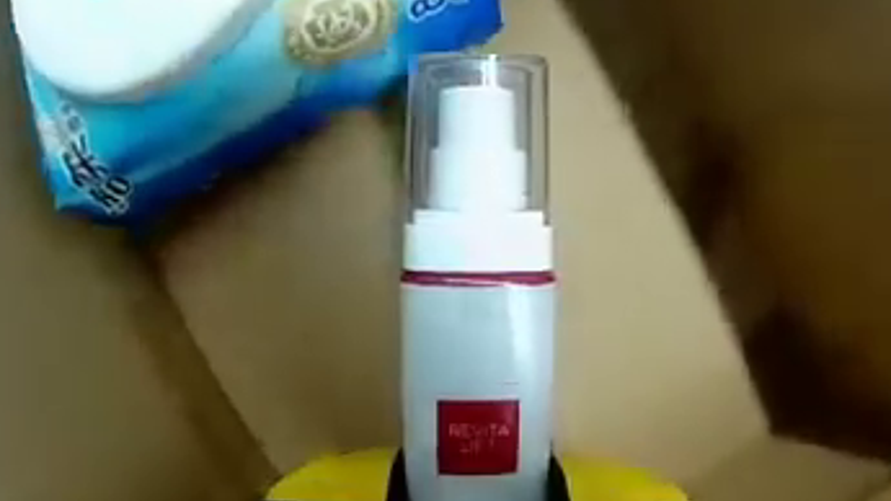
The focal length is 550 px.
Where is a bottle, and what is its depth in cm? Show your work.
Location: (479, 269)
Edge pixels: (404, 343), (551, 343)
Size in the image = 551 - 404 = 147 px
Actual size ≈ 2.6 cm
Depth = focal length × actual size / size in the image = 550 × 2.6 / 147 = 9.7 cm
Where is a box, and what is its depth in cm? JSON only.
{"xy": [817, 210], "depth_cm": 10.0}
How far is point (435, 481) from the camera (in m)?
0.092
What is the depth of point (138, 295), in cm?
11.5
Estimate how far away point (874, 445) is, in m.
0.099
